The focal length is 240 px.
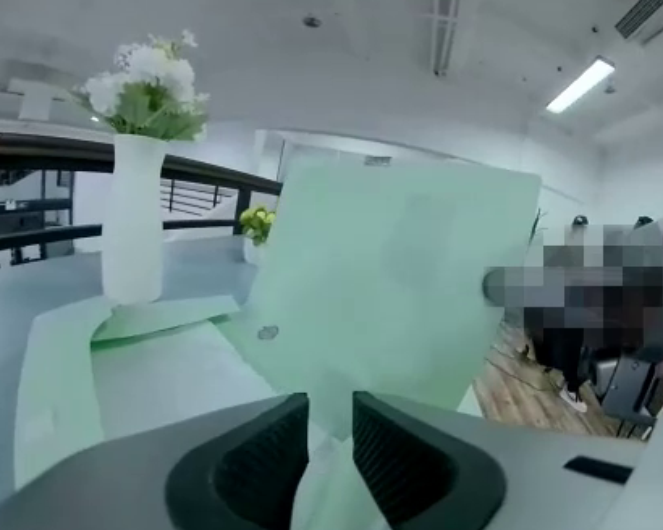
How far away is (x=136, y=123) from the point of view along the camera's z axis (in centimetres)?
22.9

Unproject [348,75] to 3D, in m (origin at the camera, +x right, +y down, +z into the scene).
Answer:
(0.279, -3.069, 3.406)

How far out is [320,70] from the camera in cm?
344.5

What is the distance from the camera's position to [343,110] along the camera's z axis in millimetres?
3580

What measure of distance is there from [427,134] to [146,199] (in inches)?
159.18

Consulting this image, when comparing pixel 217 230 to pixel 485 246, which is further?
pixel 217 230

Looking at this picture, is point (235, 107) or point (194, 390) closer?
point (194, 390)

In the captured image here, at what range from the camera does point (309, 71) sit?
11.415 ft

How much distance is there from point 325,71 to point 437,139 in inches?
82.97

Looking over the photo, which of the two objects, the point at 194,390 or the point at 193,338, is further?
the point at 193,338

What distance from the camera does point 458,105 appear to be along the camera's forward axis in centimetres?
318.2

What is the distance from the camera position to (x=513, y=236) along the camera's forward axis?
6.90 inches

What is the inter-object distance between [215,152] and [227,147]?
28.8cm

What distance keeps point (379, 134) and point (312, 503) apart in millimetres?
4154

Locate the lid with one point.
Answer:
(393, 277)

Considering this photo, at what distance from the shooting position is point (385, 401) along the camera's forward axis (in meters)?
0.10

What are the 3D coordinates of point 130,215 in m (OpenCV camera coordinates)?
(-0.274, -0.070, 0.276)

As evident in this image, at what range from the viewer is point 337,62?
337.1 cm
